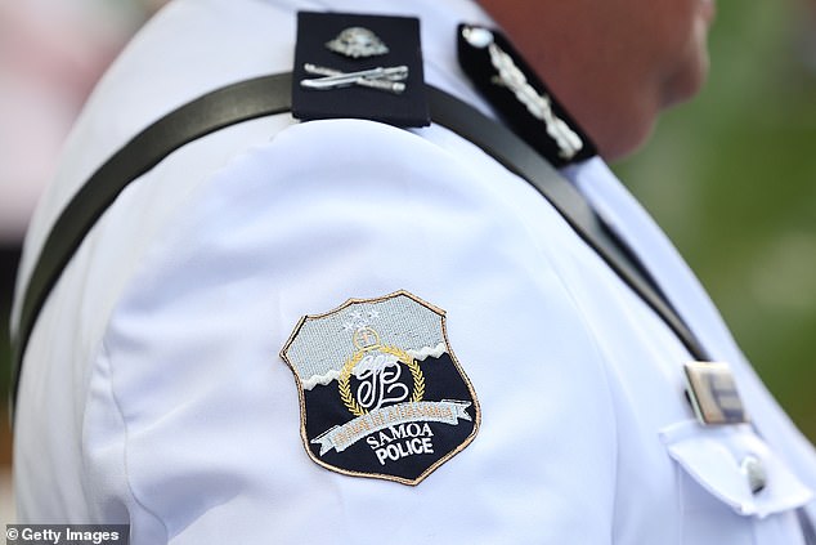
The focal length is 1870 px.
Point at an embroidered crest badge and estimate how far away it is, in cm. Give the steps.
Location: (381, 389)
Edges: (322, 315), (440, 464)
Size in the image = sqrt((440 - 322)^2 + (464 - 315)^2) = 190 px
Physical size ≈ 8.0 cm
Distance from the camera = focal length * physical size / size in the image = 1870 * 8.0 / 190 = 78.7 cm
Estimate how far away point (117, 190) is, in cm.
91.2
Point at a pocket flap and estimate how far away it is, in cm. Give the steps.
Location: (729, 467)
Edges: (664, 428), (803, 504)
Size in the image = sqrt((803 - 664)^2 + (504 - 428)^2) = 158 px
Physical size ≈ 7.6 cm
Distance from the camera = focal length * physical size / size in the image = 1870 * 7.6 / 158 = 89.9 cm
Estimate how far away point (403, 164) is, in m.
0.844
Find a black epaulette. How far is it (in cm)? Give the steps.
Location: (359, 68)
Edges: (295, 54), (424, 84)
Size in the image = sqrt((424 - 295)^2 + (84 - 54)^2) = 132 px
Physical size ≈ 6.4 cm
Distance from the camera = focal length * physical size / size in the image = 1870 * 6.4 / 132 = 90.7 cm
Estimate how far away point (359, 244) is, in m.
0.812
